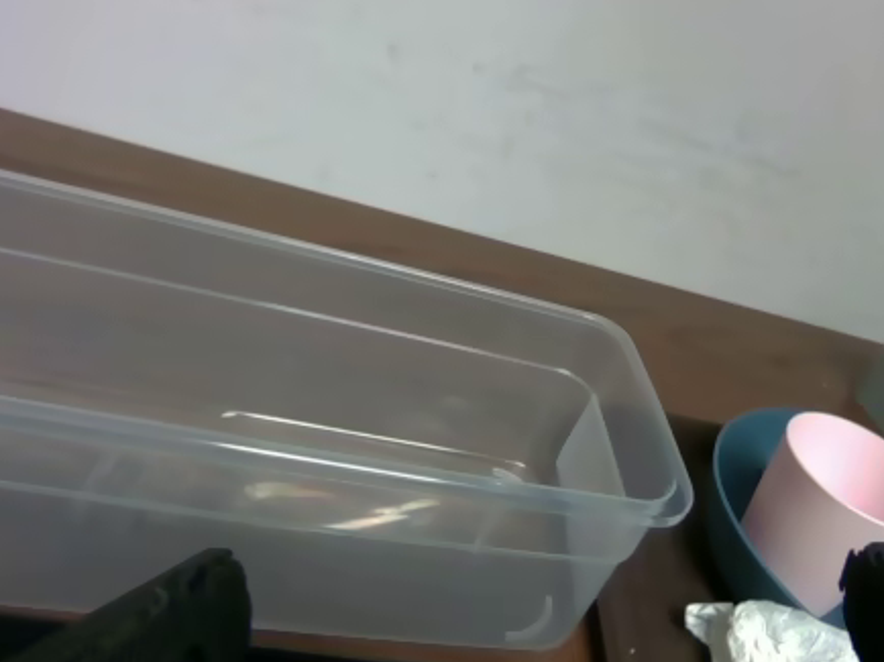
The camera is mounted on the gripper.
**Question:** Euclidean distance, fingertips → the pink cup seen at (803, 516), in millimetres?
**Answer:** 231 mm

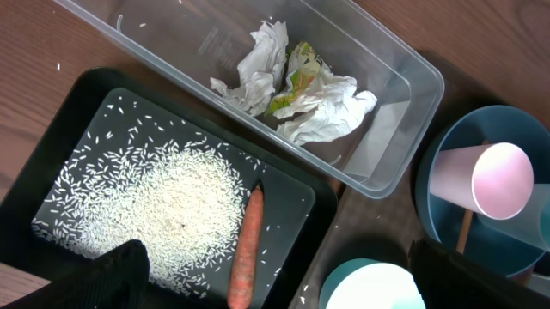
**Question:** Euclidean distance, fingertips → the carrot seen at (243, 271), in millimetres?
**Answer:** 210 mm

